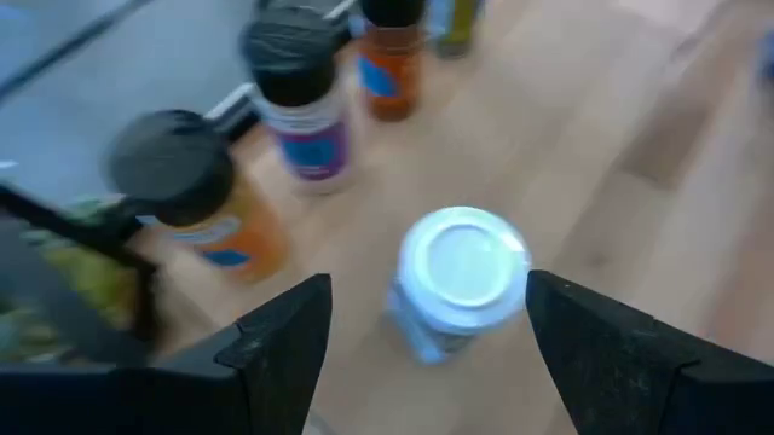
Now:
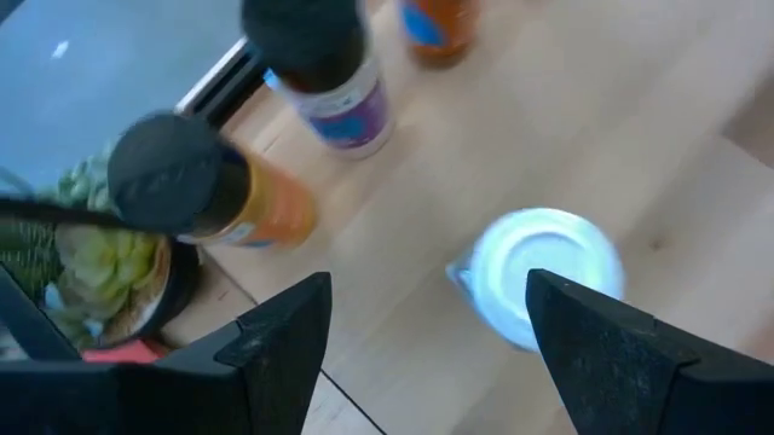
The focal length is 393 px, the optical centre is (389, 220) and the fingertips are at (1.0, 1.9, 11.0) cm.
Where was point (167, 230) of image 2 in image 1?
[155, 208]
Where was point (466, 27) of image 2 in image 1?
[413, 84]
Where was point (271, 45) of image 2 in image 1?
[261, 59]
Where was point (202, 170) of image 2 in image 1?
[198, 153]
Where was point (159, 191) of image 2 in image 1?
[158, 166]
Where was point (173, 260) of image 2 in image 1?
[137, 295]
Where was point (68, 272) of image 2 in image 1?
[23, 307]
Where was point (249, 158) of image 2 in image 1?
[235, 161]
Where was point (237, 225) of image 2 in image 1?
[223, 216]
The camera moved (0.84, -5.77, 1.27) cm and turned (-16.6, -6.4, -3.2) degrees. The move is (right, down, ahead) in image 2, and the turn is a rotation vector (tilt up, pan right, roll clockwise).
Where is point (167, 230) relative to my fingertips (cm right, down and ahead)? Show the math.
Match in image 1: (155, 208)
Lens distortion: small
Without the rotation = (155, 208) rotated by (16.6, 6.4, 3.2) degrees = (204, 82)
Disparity in y = 82 - 230 = -148 px
Pixels from centre = 82 - 220 = -138 px
Depth = (focal length * move down - pixels from centre * move ahead) / disparity = (393 * (-5.77) - (-138) * 1.27) / (-148) = (-2267.61 - (-175.26)) / (-148) = -2092.35 / (-148) = 14.1 cm
Right of the camera = (x - centre x) * depth / focal length = (167 - 389) * 14.1 / 393 = -8.0 cm
Down from the camera = (y - centre y) * depth / focal length = (230 - 220) * 14.1 / 393 = 0.4 cm
From the fingertips = (right, down, depth) - fingertips = (-8.0, 0.4, 14.1) - (1.0, 1.9, 11.0) = (-9.0, -1.5, 3.1) cm
Would closing now pinch that exact spot? no
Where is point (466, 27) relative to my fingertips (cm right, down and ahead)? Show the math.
Match in image 1: (413, 84)
Lens distortion: small
Without the rotation = (413, 84) rotated by (16.6, 6.4, 3.2) degrees = (478, -63)
Disparity in y = -63 - 27 = -90 px
Pixels from centre = -63 - 220 = -283 px
Depth = (focal length * move down - pixels from centre * move ahead) / disparity = (393 * (-5.77) - (-283) * 1.27) / (-90) = (-2267.61 - (-359.41)) / (-90) = -1908.2 / (-90) = 21.2 cm
Right of the camera = (x - centre x) * depth / focal length = (466 - 389) * 21.2 / 393 = 4.2 cm
Down from the camera = (y - centre y) * depth / focal length = (27 - 220) * 21.2 / 393 = -10.4 cm
From the fingertips = (right, down, depth) - fingertips = (4.2, -10.4, 21.2) - (1.0, 1.9, 11.0) = (3.2, -12.3, 10.2) cm
Would closing now pinch that exact spot? no
